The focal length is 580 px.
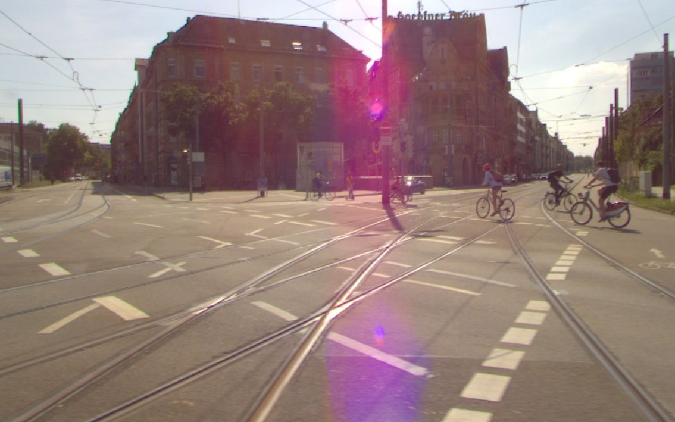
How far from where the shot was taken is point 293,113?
216ft

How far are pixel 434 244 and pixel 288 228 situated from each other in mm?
5520

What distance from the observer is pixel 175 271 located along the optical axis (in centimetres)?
952

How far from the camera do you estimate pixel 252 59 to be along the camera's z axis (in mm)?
68572

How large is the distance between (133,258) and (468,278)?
627cm

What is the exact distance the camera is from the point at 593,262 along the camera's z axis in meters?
9.77

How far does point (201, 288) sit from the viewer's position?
26.3 feet

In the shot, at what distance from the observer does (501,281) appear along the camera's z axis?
26.9ft

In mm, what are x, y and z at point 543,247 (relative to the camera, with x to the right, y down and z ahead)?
(4275, 719, 11950)

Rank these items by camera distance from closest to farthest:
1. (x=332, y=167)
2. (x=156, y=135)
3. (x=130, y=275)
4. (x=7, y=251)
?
(x=130, y=275), (x=7, y=251), (x=332, y=167), (x=156, y=135)

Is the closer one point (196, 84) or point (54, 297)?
point (54, 297)

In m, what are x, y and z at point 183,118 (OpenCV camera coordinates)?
(-14.79, -8.65, 57.12)

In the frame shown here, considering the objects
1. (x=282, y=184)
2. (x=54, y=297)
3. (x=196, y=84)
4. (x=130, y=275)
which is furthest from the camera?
(x=196, y=84)

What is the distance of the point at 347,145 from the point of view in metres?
64.9

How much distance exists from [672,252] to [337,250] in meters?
6.62

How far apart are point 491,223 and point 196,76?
54.7 m

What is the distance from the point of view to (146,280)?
8886 millimetres

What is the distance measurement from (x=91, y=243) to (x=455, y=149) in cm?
6738

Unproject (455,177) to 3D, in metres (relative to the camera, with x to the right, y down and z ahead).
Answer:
(15.86, -4.29, 77.60)

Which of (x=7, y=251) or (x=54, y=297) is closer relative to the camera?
(x=54, y=297)

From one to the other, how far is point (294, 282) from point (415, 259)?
2.93 meters

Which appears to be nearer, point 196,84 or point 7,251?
point 7,251

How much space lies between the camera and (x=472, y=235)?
14.5 metres
